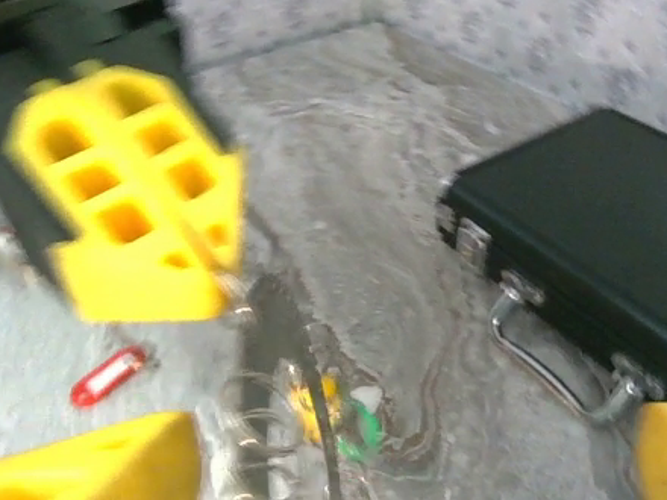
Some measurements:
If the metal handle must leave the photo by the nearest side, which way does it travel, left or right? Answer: right
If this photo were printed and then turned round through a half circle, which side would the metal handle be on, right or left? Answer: left
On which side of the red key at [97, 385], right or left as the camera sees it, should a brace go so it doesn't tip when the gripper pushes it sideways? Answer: left
